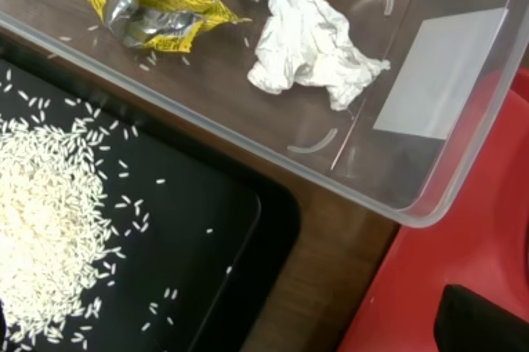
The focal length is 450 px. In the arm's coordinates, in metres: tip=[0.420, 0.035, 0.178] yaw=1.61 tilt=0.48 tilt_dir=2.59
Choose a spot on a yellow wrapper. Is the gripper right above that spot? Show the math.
Yellow wrapper: at (156, 10)
Going straight down, the gripper lands at: (135, 187)
Error right in the image ≈ 0.010 m
Error up in the image ≈ 0.102 m
Image right, in the arm's axes = (cos(yaw), sin(yaw)) = (cos(1.61), sin(1.61)) = (-0.039, 0.999)
Image up, in the arm's axes = (-sin(yaw), cos(yaw)) = (-0.999, -0.039)
Move = error right · image right + error up · image up = 0.010 · (-0.039, 0.999) + 0.102 · (-0.999, -0.039) = (-0.102, 0.006) m
Target = tip + move = (0.420, 0.035) + (-0.102, 0.006) = (0.318, 0.041) m
Distance to move = √((-0.102)² + 0.006²) = 0.102 m
Lined up (within 0.02 m)? 0.102 ≥ 0.02, so no
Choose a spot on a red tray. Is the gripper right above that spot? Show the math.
Red tray: at (466, 251)
Going straight down, the gripper lands at: (135, 187)
Error right in the image ≈ 0.257 m
Error up in the image ≈ -0.061 m
Image right, in the arm's axes = (cos(yaw), sin(yaw)) = (cos(1.61), sin(1.61)) = (-0.039, 0.999)
Image up, in the arm's axes = (-sin(yaw), cos(yaw)) = (-0.999, -0.039)
Move = error right · image right + error up · image up = 0.257 · (-0.039, 0.999) + (-0.061) · (-0.999, -0.039) = (0.051, 0.259) m
Target = tip + move = (0.420, 0.035) + (0.051, 0.259) = (0.471, 0.294) m
Distance to move = √(0.051² + 0.259²) = 0.264 m
Lined up (within 0.02 m)? 0.264 ≥ 0.02, so no
